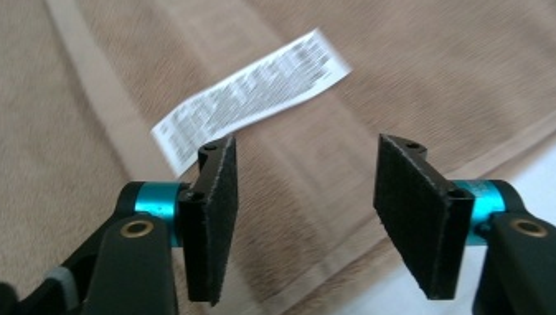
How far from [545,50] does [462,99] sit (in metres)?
0.057

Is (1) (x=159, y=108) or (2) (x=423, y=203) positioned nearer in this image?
(2) (x=423, y=203)

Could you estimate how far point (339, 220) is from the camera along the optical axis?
149 millimetres

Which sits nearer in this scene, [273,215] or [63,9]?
[273,215]

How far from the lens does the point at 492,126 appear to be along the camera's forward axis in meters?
0.166

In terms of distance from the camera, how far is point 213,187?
0.080m

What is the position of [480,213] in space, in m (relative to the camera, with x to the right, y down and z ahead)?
(0.043, 0.012, 0.077)

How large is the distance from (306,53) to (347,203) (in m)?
0.085

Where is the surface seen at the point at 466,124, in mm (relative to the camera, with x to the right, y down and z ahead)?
(87, -15, 167)

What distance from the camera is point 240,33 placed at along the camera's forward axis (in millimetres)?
200

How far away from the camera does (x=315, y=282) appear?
13.8 cm

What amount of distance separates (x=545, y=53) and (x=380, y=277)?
0.479 feet

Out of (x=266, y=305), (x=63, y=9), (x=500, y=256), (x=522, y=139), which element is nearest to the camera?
(x=500, y=256)

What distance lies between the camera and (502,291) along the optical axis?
68 mm

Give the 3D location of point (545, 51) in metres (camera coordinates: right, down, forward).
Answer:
(0.136, -0.054, 0.184)

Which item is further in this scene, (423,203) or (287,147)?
(287,147)

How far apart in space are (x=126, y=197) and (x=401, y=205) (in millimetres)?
67

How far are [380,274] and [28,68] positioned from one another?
0.211 meters

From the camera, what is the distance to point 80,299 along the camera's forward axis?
67 mm

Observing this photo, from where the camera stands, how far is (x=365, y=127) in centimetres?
16.8

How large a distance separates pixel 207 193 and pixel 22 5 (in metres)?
0.231

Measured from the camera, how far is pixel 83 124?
0.177 metres

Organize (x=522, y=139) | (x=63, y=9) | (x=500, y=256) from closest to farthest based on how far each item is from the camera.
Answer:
1. (x=500, y=256)
2. (x=522, y=139)
3. (x=63, y=9)
